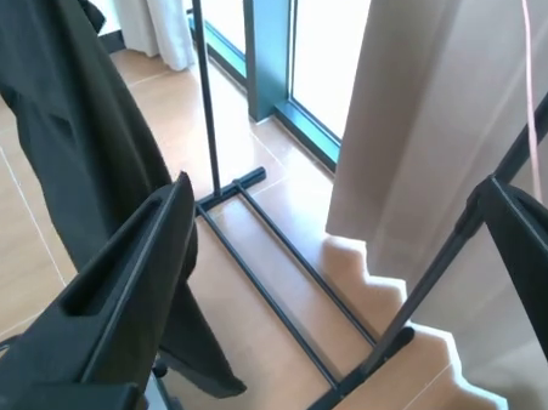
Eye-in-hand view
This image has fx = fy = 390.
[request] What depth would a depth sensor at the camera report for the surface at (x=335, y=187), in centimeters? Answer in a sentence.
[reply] The distance between the camera and the surface at (x=335, y=187) comes out to 110.0 cm.
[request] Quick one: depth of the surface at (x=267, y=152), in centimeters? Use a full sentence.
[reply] The image puts the surface at (x=267, y=152) at a depth of 153.2 cm.
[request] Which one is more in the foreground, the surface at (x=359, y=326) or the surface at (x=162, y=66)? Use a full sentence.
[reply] When the surface at (x=359, y=326) and the surface at (x=162, y=66) are compared by distance to the camera, the closer is the surface at (x=359, y=326).
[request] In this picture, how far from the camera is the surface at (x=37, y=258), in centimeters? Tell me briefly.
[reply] The depth of the surface at (x=37, y=258) is 126.5 cm.
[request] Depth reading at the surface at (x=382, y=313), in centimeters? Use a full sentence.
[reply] Relative to the camera, the surface at (x=382, y=313) sits at a depth of 115.9 cm.
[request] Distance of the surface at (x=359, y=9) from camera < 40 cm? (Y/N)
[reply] N
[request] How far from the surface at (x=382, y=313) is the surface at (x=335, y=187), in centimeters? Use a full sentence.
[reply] The actual distance between the surface at (x=335, y=187) and the surface at (x=382, y=313) is close to 41.1 cm.
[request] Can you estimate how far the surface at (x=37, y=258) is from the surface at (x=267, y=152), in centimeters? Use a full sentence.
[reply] distance from the surface at (x=267, y=152) to the surface at (x=37, y=258) is roughly 84.2 cm
